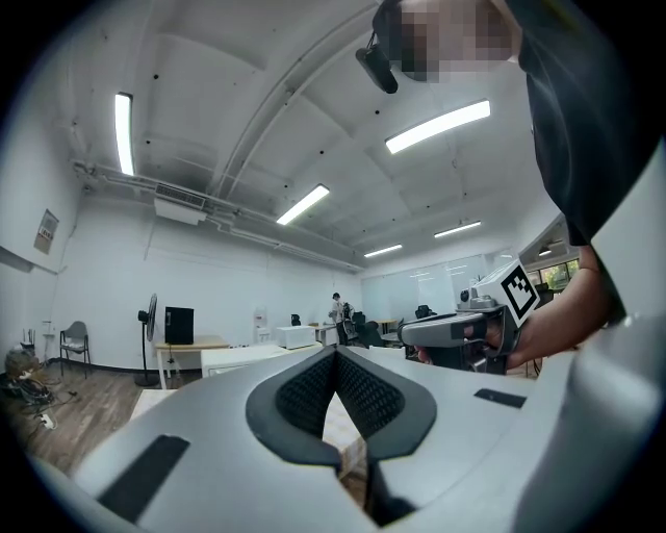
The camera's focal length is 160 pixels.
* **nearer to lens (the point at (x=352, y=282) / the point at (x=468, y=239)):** The point at (x=468, y=239).
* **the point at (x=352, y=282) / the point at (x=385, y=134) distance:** 4.83 m.
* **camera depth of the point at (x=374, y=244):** 5.72 m.
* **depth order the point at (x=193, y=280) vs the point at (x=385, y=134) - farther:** The point at (x=193, y=280).
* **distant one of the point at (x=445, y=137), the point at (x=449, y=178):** The point at (x=449, y=178).
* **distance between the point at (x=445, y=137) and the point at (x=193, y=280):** 5.27 m.
